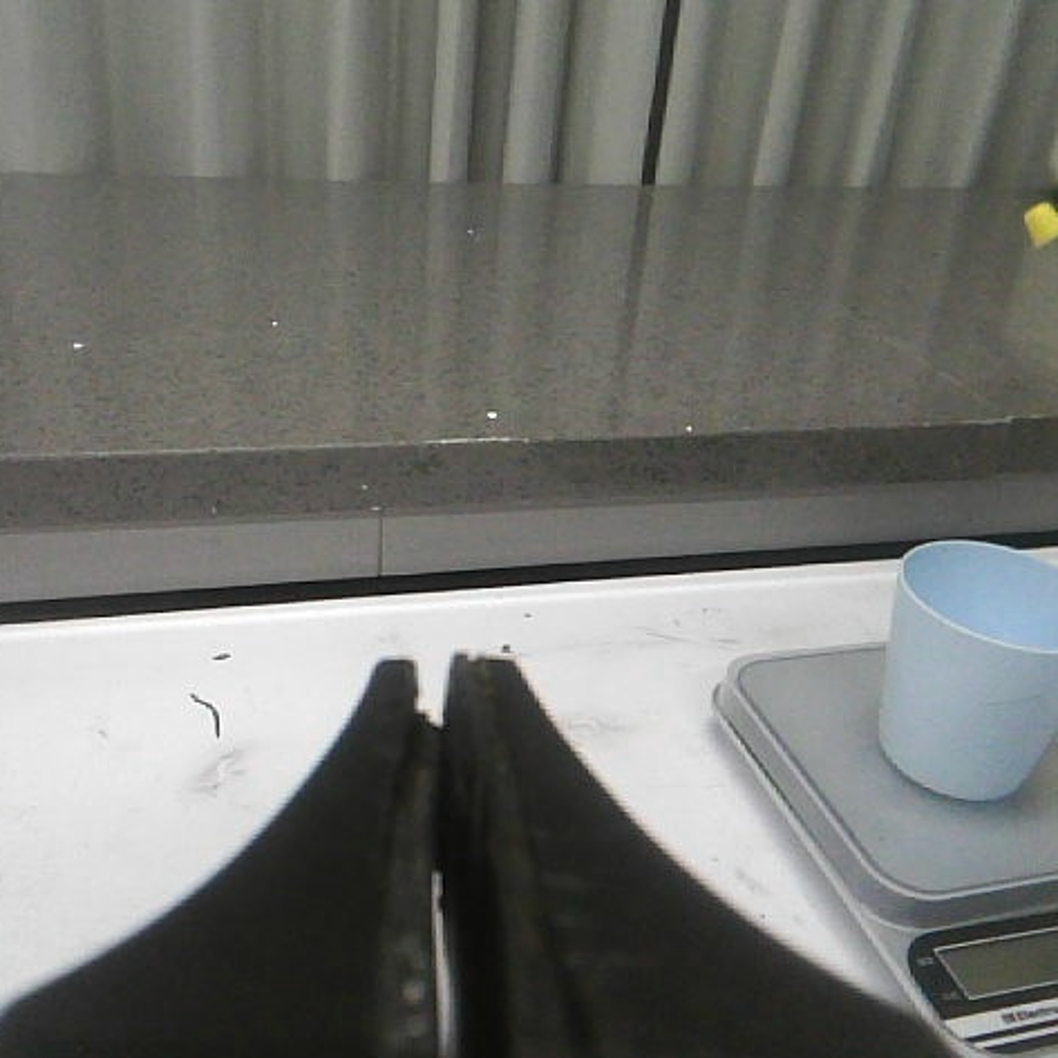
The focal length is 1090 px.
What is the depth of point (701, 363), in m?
0.705
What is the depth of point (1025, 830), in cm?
42.9
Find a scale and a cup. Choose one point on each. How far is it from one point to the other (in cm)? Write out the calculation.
Scale: at (1014, 911), depth: about 40.9 cm
Cup: at (965, 676), depth: about 40.8 cm
Difference in the image plane: about 8.9 cm
Depth difference = 40.9 - 40.8 = 0.1 cm
Straight-line distance = sqrt(difference in the image plane^2 + depth difference^2) = sqrt(8.9^2 + 0.1^2) = 8.9 cm
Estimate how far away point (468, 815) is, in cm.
10.1
